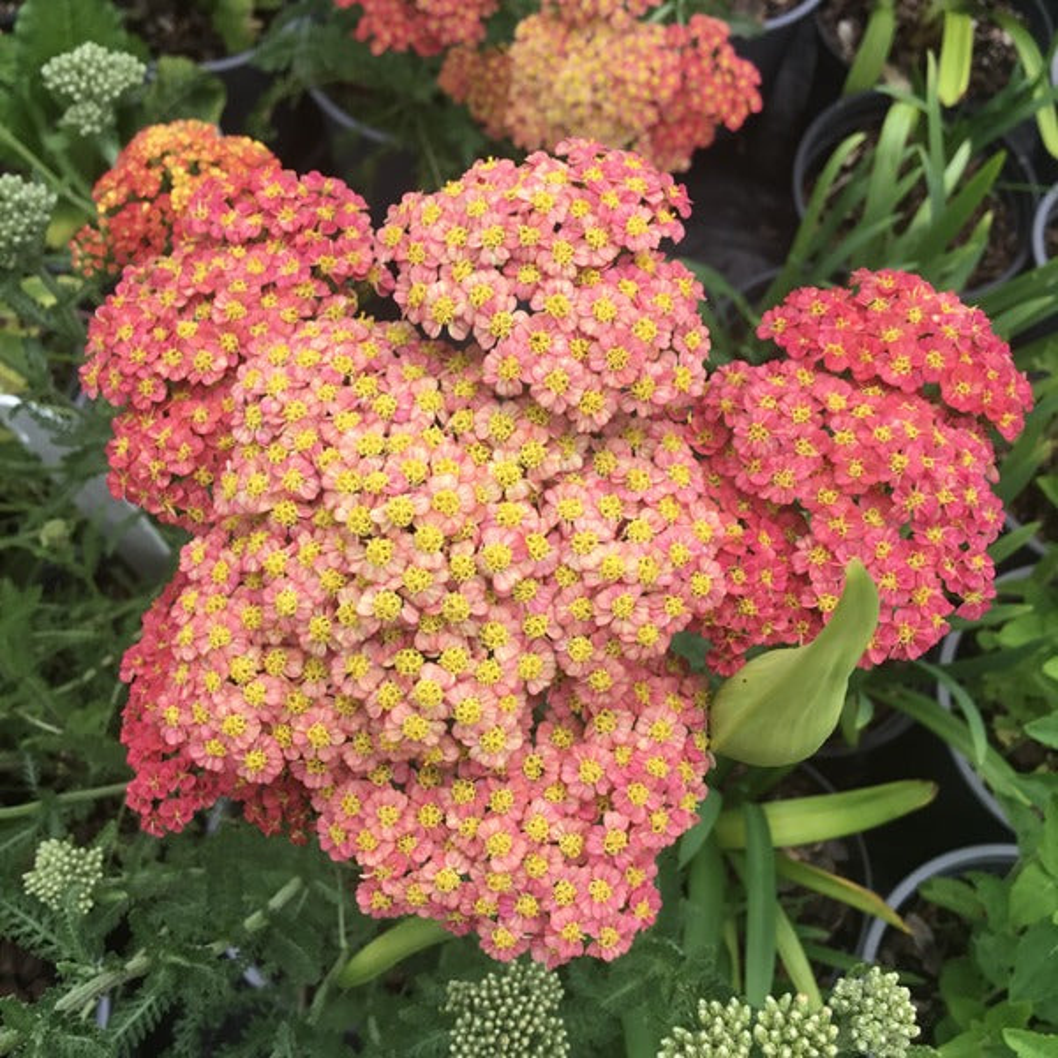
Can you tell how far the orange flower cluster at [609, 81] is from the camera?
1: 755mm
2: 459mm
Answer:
2
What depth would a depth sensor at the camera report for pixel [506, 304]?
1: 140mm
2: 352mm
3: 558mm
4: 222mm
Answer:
2
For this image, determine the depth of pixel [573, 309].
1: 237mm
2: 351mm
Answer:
2
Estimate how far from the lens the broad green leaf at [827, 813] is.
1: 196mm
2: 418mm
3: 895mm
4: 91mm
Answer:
2
